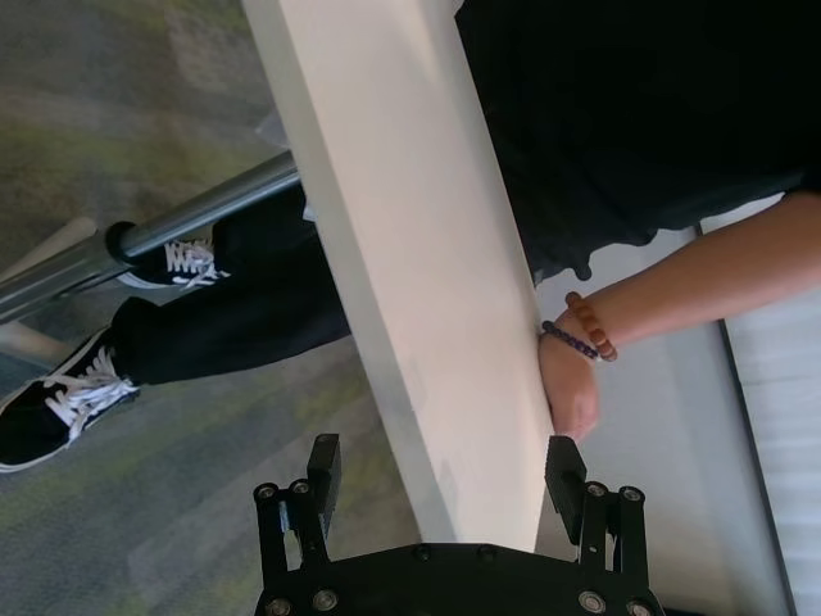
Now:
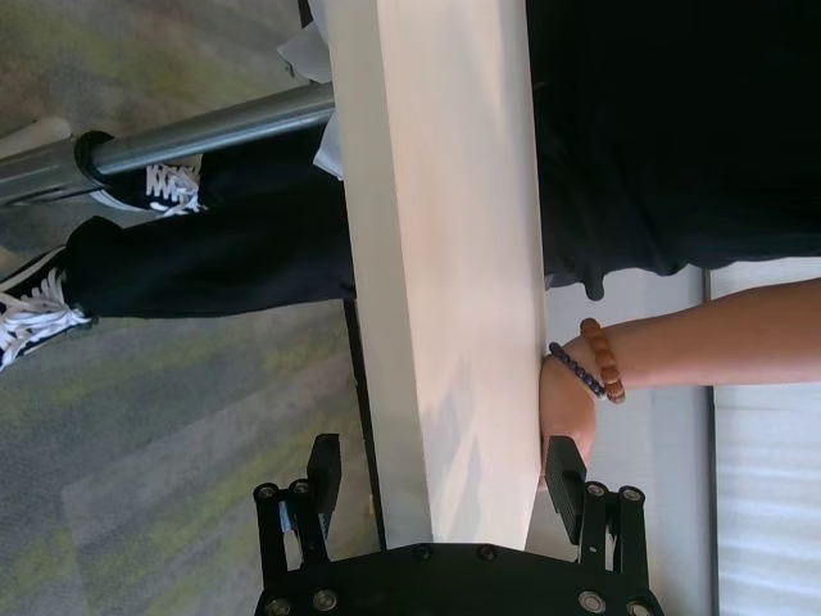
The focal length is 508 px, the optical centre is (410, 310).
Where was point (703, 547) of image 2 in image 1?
[762, 528]
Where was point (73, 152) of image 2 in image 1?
[104, 242]
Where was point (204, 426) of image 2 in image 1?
[249, 479]
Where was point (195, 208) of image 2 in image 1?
[213, 276]
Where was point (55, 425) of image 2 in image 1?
[114, 494]
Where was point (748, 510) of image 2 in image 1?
[799, 482]
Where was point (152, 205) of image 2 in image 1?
[174, 280]
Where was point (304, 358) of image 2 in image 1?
[335, 402]
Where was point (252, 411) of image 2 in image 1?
[292, 459]
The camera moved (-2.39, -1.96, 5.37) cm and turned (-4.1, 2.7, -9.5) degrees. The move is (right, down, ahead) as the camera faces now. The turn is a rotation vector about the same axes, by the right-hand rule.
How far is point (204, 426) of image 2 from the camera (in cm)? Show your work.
In image 1: (249, 479)
Lens distortion: small
Corrected for the turn = (249, 479) rotated by (4.1, -2.7, 9.5) degrees = (203, 412)
Parallax in y = 412 - 426 = -14 px
Pixels from centre = 412 - 310 = 102 px
Depth = (focal length * move down - pixels from centre * move ahead) / parallax = (508 * (-1.96) - 102 * 5.37) / (-14) = (-995.68 - 547.74) / (-14) = -1543.42 / (-14) = 110.2 cm
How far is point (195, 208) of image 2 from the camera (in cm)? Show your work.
In image 1: (213, 276)
Lens distortion: small
Corrected for the turn = (213, 276) rotated by (4.1, -2.7, 9.5) degrees = (195, 203)
Parallax in y = 203 - 208 = -5 px, too small to triangulate
Depth by eye: about 98.9 cm
